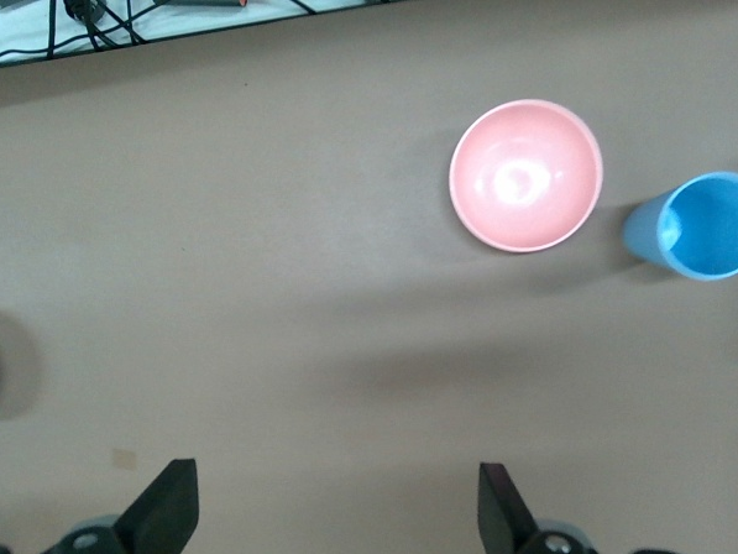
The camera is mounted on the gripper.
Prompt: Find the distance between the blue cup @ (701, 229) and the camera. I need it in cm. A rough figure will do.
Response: 44 centimetres.

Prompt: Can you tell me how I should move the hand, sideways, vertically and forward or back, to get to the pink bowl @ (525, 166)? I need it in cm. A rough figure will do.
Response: 17 centimetres to the right, 15 centimetres up, 33 centimetres forward.

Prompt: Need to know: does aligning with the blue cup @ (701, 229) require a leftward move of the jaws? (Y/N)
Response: N.

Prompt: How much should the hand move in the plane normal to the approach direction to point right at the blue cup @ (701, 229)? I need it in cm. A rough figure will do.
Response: 32 centimetres to the right, 9 centimetres up.

